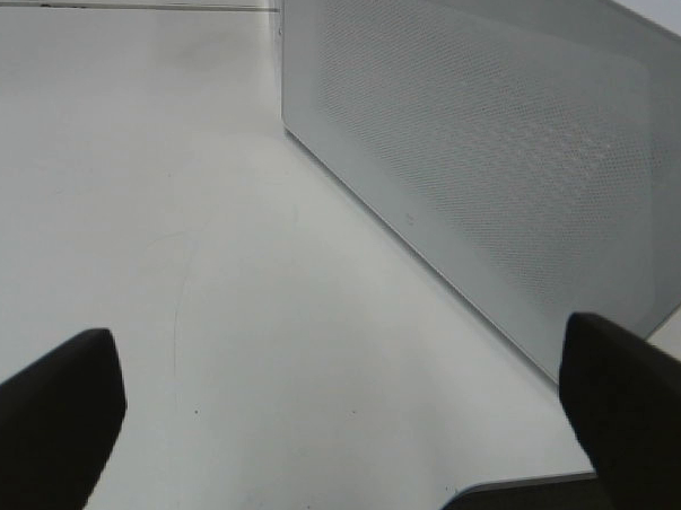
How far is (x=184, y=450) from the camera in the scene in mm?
355

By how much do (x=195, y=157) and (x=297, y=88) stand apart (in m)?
0.118

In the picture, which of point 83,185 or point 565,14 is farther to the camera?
point 83,185

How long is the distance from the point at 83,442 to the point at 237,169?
1.417ft

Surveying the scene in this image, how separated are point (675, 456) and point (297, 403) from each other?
0.311m

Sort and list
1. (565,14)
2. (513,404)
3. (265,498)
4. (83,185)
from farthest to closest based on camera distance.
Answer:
(83,185), (513,404), (265,498), (565,14)

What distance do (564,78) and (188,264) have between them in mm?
304

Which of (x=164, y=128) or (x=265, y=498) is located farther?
(x=164, y=128)

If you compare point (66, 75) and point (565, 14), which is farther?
point (66, 75)

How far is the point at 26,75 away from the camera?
23.07 inches

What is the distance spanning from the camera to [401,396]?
38.9cm

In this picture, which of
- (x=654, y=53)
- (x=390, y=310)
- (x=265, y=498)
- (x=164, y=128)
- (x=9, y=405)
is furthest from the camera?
(x=164, y=128)

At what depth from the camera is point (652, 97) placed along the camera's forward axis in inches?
9.47

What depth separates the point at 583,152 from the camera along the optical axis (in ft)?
0.928

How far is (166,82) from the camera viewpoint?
59.6 centimetres

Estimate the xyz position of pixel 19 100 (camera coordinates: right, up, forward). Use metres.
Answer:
(-0.320, 0.154, 0.558)

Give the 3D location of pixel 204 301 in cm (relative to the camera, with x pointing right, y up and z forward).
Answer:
(-10.2, -3.5, 42.4)

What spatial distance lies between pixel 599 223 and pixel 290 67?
0.994 ft

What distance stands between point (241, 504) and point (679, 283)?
0.268m

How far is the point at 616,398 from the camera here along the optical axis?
0.336 feet

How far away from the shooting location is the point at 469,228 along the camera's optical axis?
38.9 cm

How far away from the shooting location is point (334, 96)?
45.1cm

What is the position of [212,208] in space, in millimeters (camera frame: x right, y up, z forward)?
(-111, 41, 486)
